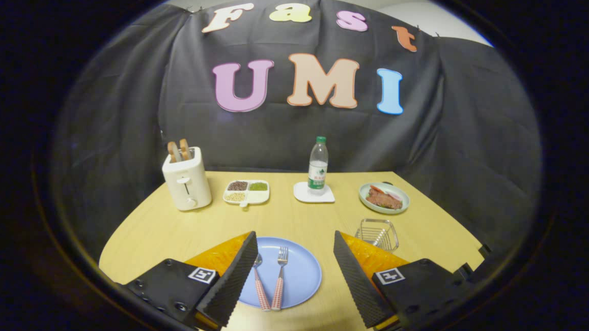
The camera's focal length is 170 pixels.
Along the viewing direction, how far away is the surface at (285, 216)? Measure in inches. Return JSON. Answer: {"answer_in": 18.0}
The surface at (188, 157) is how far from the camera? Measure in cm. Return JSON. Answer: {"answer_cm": 45.4}
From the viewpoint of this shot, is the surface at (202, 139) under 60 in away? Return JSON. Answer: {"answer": true}
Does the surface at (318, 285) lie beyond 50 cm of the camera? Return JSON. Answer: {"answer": false}
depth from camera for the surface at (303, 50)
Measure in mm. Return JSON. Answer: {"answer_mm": 635}
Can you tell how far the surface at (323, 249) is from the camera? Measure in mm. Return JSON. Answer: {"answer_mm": 337}
